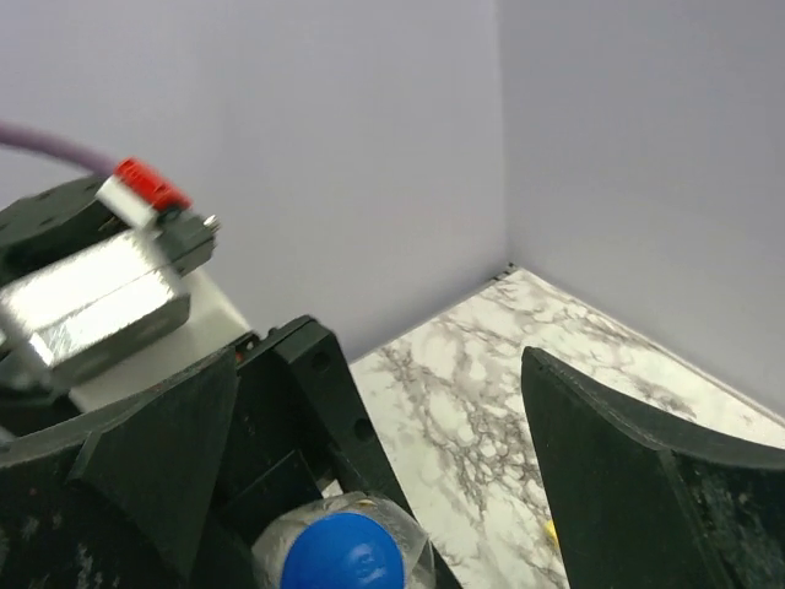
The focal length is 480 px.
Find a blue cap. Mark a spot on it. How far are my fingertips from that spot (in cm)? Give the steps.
Where the fingertips would meet: pixel (377, 361), depth ≈ 14.9 cm
Blue cap: pixel (342, 552), depth ≈ 10.9 cm
Forward = object depth - fingertip depth = 10.9 - 14.9 = -4.0 cm
Right of the fingertips ≈ -0.6 cm
Down from the fingertips ≈ 3.8 cm
Distance = sqrt(forward^2 + right^2 + down^2) = sqrt((-4.0)^2 + (-0.6)^2 + 3.8^2) = 5.5 cm
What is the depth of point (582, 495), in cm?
9.9
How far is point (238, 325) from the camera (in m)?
0.178
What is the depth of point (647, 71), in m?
0.624
